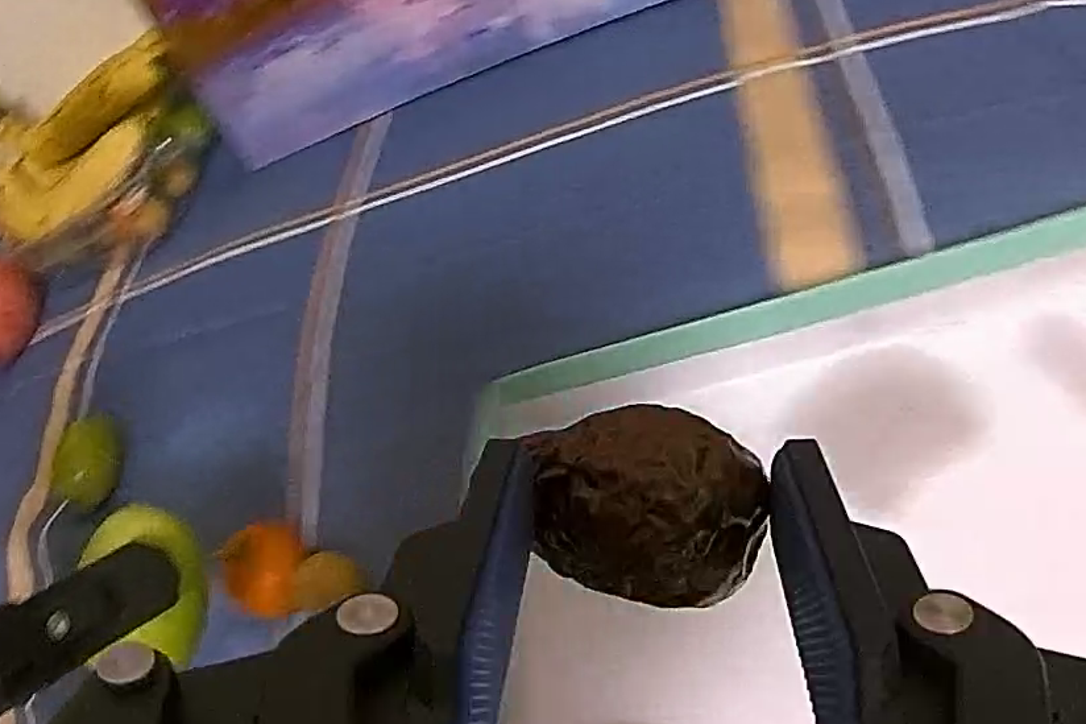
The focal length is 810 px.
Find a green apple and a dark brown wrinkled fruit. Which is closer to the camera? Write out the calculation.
Green apple: at (174, 631), depth ≈ 14.9 cm
Dark brown wrinkled fruit: at (650, 505), depth ≈ 11.5 cm
Comparison: 11.5 < 14.9
Closer: dark brown wrinkled fruit
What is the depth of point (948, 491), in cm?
19.9
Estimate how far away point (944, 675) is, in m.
0.069
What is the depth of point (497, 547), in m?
0.093
